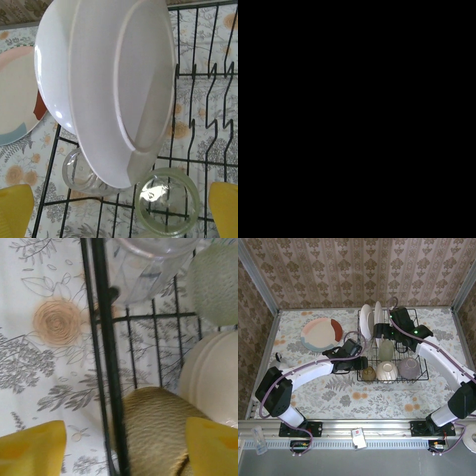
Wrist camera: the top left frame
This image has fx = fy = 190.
<question>Depth to pixel [214, 50], please.
(a) 0.136 meters
(b) 0.592 meters
(c) 0.362 meters
(d) 0.222 meters</question>
<answer>(c) 0.362 meters</answer>
<question>How far off is pixel [90, 197] from whoever took this picture?
(a) 0.579 meters
(b) 0.333 meters</question>
<answer>(b) 0.333 meters</answer>
<question>Give me the depth of pixel [111, 218].
(a) 0.316 meters
(b) 0.212 meters
(c) 0.472 meters</question>
<answer>(a) 0.316 meters</answer>
<question>Now find how far pixel [90, 197] is from pixel [56, 155].
(a) 0.107 meters
(b) 0.024 meters
(c) 0.223 meters
(d) 0.051 meters</question>
<answer>(a) 0.107 meters</answer>
<question>What distance separates pixel [32, 64] from the camera?
(a) 1.482 meters
(b) 0.820 meters
(c) 0.251 meters
(d) 0.454 meters</question>
<answer>(d) 0.454 meters</answer>
<question>If I drew a straight line from pixel [32, 64] to pixel [37, 103], how long would it be?
(a) 0.190 meters
(b) 0.034 meters
(c) 0.061 meters
(d) 0.107 meters</question>
<answer>(d) 0.107 meters</answer>
<question>For this photo, is pixel [127, 137] or pixel [56, 155] closer to the camera?
(a) pixel [127, 137]
(b) pixel [56, 155]</question>
<answer>(a) pixel [127, 137]</answer>
<question>Straight-line distance, pixel [214, 50] to pixel [127, 137]?
(a) 0.593 meters
(b) 0.285 meters</question>
<answer>(b) 0.285 meters</answer>
